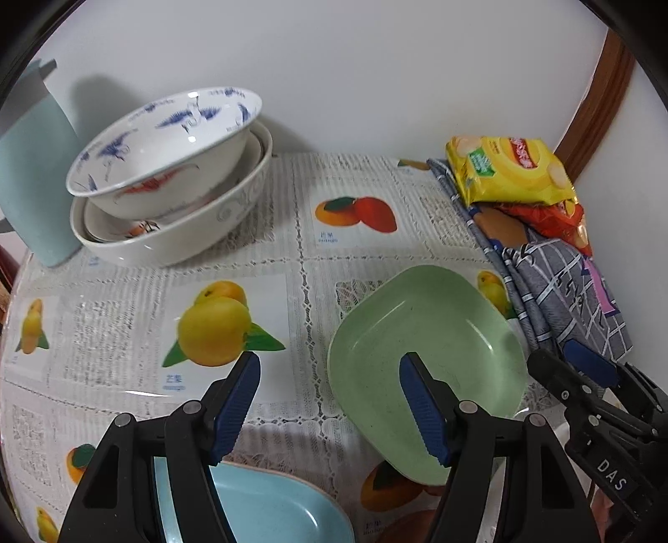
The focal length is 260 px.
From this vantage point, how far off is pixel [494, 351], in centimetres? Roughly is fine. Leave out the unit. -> 18
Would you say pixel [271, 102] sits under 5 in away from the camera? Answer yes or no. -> No
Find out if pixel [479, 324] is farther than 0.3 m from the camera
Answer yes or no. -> No
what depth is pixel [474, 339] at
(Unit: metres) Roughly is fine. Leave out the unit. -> 0.19
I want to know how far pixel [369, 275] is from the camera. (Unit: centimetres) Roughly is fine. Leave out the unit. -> 21
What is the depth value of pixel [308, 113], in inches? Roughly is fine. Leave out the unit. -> 10
